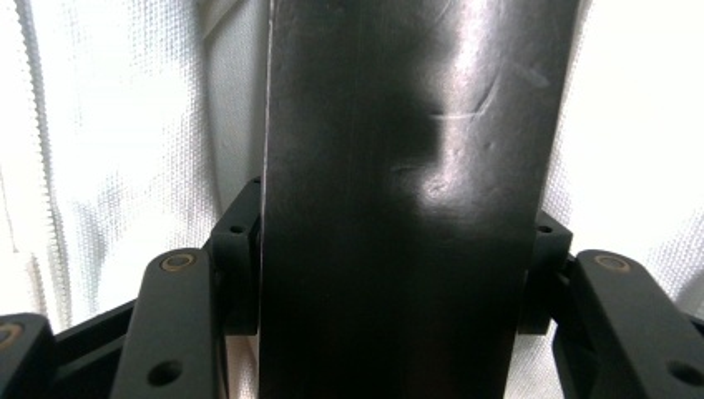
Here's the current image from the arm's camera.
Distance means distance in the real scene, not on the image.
Going straight from the point at column 39, row 290 to the point at column 317, row 301 covers 0.061m.
In this image, the depth of the dark glossy box near column 399, row 125 is roughly 0.063m.
The point at column 678, row 253 appears at a camera distance of 0.085m.
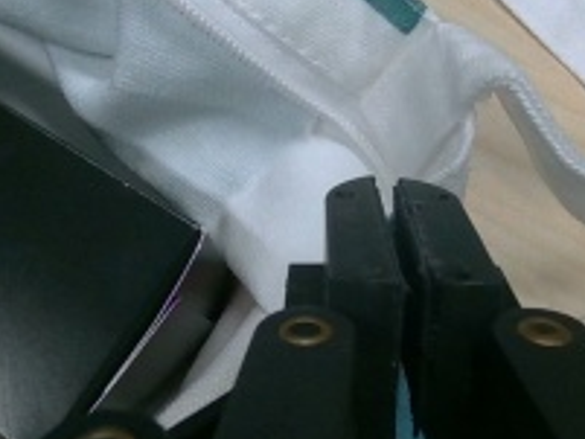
Going straight from the point at column 295, row 248 to the point at column 475, row 370 covers 0.056m.
In this image, the depth of the point at column 475, row 370 is roughly 0.075m.
The point at column 266, row 175 appears at a camera distance of 0.139m.
